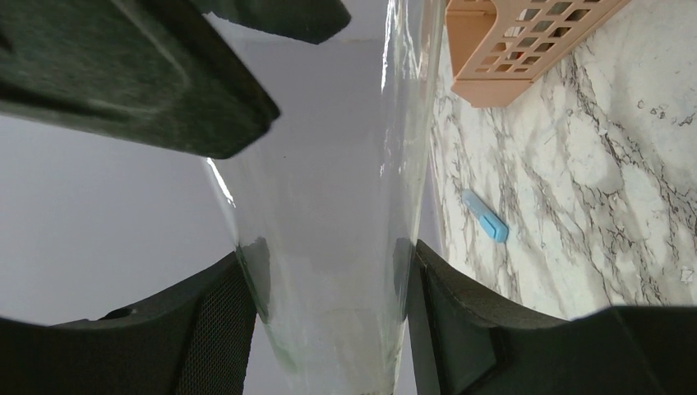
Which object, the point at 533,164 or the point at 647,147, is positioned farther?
the point at 533,164

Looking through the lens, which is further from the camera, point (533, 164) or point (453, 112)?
point (453, 112)

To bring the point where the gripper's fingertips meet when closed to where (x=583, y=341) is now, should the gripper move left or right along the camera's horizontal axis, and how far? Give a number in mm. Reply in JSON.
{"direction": "right", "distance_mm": 34}

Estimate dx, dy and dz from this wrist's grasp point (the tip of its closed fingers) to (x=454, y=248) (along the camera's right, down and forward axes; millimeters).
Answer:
(186, 63, 472)

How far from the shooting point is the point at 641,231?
0.259m

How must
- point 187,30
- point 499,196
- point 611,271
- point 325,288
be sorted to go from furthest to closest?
point 499,196 > point 611,271 > point 325,288 > point 187,30

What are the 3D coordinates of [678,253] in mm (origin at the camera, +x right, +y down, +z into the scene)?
(217, 34, 234)

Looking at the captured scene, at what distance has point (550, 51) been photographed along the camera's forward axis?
321 mm

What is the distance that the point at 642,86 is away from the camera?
0.253 m

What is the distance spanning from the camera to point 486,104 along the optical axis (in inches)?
16.66

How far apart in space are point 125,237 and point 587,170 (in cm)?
70.1

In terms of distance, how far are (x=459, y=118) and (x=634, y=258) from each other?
355 mm

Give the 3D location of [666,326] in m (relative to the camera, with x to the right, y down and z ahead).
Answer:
(0.030, 0.012, 0.034)

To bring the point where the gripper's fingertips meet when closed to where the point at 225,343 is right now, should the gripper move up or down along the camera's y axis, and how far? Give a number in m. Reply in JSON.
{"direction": "down", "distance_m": 0.019}

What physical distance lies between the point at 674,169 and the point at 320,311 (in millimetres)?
264

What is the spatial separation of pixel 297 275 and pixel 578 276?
32.5cm

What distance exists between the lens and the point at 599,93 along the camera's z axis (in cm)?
29.1

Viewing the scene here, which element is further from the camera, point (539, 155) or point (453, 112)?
point (453, 112)

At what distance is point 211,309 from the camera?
0.086 m

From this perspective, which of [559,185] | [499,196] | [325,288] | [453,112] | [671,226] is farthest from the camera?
[453,112]

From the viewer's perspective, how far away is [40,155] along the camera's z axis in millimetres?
650

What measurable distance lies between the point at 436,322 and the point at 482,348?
3.2 centimetres

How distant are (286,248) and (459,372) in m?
0.048

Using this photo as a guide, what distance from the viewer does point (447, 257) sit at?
65.2cm

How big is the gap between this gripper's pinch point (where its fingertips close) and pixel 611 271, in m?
0.262

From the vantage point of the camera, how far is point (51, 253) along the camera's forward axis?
2.000 feet

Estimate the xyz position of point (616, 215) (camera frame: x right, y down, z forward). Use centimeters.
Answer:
(21.0, 1.0, 28.0)
